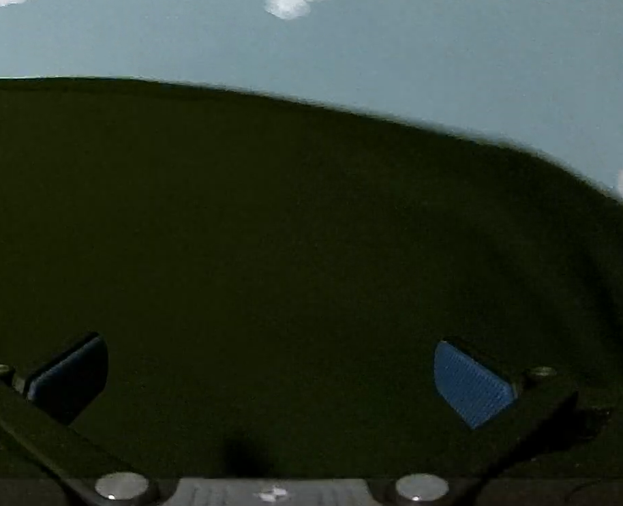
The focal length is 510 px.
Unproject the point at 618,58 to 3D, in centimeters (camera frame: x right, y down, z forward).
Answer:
(21.6, -12.9, 28.6)

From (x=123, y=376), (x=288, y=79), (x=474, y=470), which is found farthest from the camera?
(x=288, y=79)

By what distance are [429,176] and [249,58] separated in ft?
0.513

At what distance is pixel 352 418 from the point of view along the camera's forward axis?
18.9 centimetres

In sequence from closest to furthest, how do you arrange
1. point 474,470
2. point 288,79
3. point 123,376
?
point 474,470 → point 123,376 → point 288,79

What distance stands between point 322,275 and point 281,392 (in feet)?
0.179

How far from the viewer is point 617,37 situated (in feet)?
0.979

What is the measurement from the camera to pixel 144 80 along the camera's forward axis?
0.313 m

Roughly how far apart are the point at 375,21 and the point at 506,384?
0.297 m

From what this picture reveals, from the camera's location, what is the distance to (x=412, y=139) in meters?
0.253

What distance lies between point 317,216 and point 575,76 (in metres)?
0.198

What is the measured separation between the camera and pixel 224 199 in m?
0.251

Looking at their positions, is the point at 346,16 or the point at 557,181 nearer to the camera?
the point at 557,181

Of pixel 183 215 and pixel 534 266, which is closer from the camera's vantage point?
pixel 534 266

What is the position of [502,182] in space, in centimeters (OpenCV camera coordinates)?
(9.2, -3.3, 23.1)

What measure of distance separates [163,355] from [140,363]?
1.1cm

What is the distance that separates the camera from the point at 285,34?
1.082ft

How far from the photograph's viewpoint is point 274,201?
24.6 centimetres

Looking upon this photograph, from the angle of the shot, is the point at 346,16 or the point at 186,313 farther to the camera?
the point at 346,16

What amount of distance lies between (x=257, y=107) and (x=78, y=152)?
0.376 ft

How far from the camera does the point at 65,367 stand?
0.346 ft

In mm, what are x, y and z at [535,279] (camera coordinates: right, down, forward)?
(97, 13, 205)

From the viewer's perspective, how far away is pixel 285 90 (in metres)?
0.298
